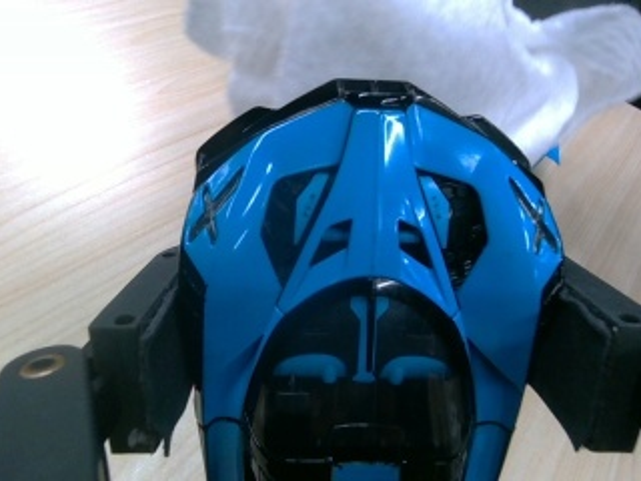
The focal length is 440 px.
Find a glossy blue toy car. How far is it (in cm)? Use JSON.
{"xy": [373, 249], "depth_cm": 6.6}
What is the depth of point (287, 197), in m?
0.068
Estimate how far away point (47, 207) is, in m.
0.221
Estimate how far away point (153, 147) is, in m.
0.265
